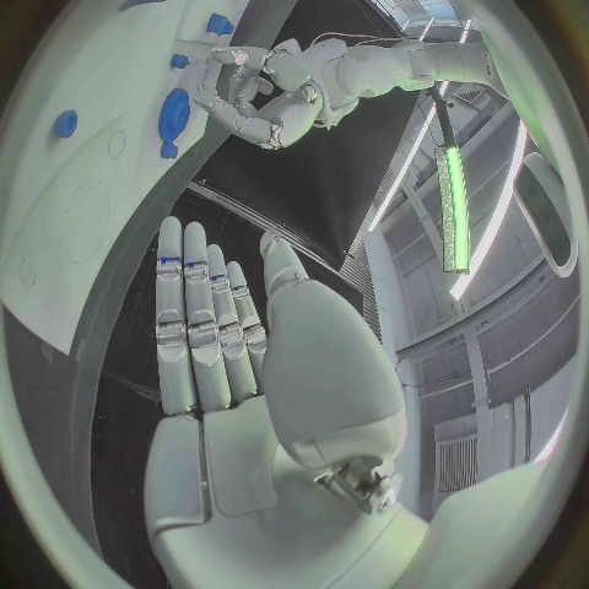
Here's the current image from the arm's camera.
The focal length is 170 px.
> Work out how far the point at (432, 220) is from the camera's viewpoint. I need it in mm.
About 1801 millimeters.
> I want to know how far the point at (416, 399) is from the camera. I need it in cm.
About 158.1 centimeters.
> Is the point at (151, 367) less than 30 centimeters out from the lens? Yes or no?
No.
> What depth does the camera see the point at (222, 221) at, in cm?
About 81.5 centimeters.
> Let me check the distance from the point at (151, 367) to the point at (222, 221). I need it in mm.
About 666 millimeters.
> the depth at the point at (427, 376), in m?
About 1.804 meters.
